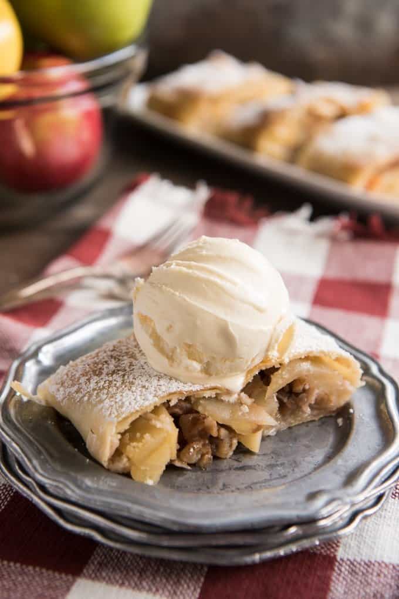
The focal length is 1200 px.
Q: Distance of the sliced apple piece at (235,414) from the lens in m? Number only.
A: 0.462
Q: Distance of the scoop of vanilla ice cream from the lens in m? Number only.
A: 0.456
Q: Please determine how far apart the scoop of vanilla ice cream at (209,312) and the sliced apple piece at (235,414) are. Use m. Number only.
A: 0.041
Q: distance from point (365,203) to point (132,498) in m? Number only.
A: 0.322
